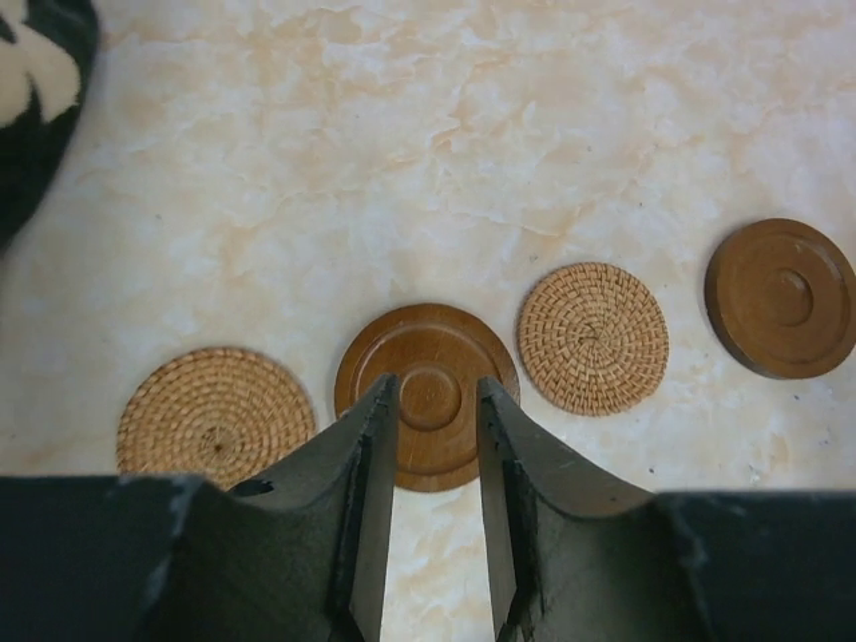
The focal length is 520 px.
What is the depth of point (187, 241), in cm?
31.0
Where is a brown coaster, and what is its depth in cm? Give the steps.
Position in the image: (780, 284)
Opposite edges: (780, 220), (780, 377)
Size in pixels = 377 - 220 = 157 px
Physical size ~ 10.7 cm
Distance from the camera = focal length * physical size / size in pixels = 520 * 10.7 / 157 = 35.4 cm
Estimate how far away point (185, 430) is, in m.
0.289
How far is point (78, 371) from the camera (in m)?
0.291
